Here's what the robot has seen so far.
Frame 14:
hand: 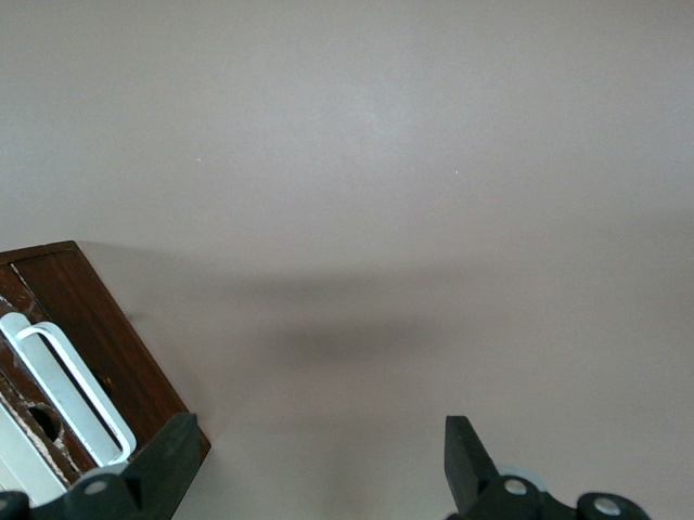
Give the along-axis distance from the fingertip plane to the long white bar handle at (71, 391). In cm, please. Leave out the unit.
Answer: 26
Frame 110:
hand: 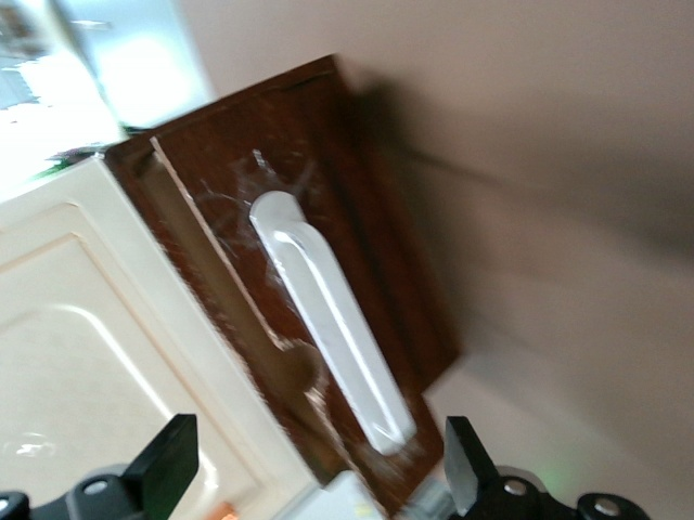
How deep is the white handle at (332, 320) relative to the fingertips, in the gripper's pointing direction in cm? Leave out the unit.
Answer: 12
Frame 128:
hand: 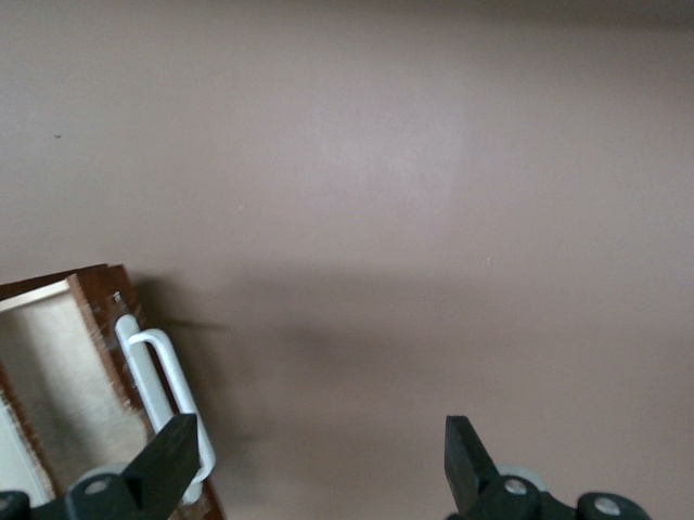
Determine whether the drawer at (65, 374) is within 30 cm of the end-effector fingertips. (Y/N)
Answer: N
